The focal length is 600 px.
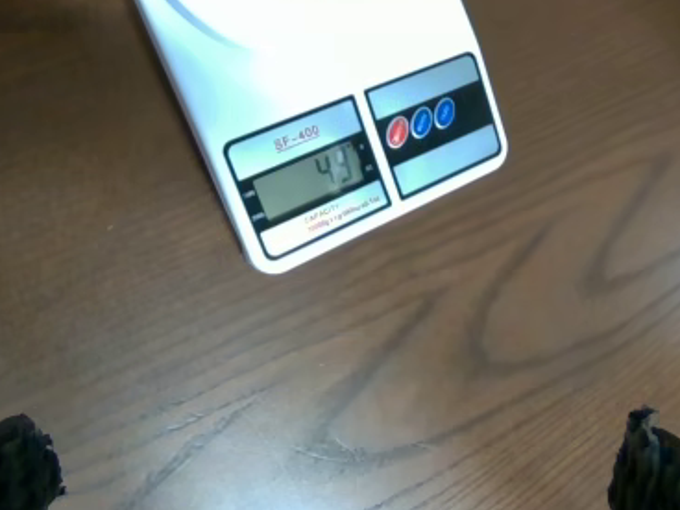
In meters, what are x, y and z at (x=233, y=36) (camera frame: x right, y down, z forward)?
(-0.044, -0.091, 0.249)

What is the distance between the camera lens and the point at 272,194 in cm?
26.5

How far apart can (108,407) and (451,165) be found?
19.6 centimetres

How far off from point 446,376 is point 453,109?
0.137 m

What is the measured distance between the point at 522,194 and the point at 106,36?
0.750 feet

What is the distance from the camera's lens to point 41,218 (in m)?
0.247

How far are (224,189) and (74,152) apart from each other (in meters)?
0.065

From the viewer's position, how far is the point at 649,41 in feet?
1.259

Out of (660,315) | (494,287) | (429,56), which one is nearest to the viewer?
(429,56)

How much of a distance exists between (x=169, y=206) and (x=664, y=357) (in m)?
0.314

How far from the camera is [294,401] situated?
285 mm

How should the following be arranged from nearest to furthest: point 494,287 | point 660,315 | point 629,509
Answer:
point 629,509 < point 494,287 < point 660,315

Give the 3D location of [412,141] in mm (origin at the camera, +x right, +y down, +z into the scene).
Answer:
(36, -56, 294)

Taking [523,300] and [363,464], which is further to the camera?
[523,300]

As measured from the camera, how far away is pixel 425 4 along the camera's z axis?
0.961ft

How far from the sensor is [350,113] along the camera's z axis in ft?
0.912

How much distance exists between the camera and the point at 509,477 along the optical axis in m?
0.329

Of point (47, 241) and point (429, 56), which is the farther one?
point (429, 56)

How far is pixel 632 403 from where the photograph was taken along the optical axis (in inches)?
14.40

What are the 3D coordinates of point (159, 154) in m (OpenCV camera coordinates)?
(-0.080, -0.045, 0.266)

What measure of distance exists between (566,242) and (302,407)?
182mm

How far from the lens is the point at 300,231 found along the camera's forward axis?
27.2cm

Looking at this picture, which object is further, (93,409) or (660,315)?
(660,315)
